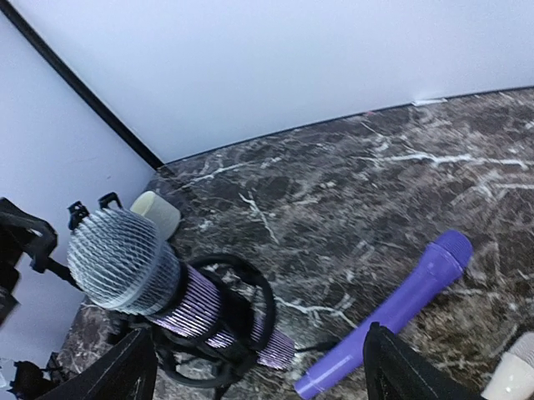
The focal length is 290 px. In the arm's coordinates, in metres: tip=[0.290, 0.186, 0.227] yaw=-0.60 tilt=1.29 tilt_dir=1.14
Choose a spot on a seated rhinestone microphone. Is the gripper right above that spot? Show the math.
Seated rhinestone microphone: at (123, 264)
Going straight down, the gripper lands at: (374, 388)
Error right in the picture ≈ -0.054 m
Error up in the picture ≈ 0.035 m
Picture right, in the arm's axes = (cos(yaw), sin(yaw)) = (cos(-0.60), sin(-0.60)) = (0.825, -0.565)
Picture up, in the arm's axes = (-sin(yaw), cos(yaw)) = (0.565, 0.825)
Move = error right * picture right + error up * picture up = -0.054 * (0.825, -0.565) + 0.035 * (0.565, 0.825) = (-0.025, 0.059) m
Goal = tip + move = (0.290, 0.186) + (-0.025, 0.059) = (0.265, 0.245) m
Distance to move = sqrt((-0.025)^2 + 0.059^2) = 0.064 m
Lined up (within 0.02 m)? 0.064 >= 0.02, so no
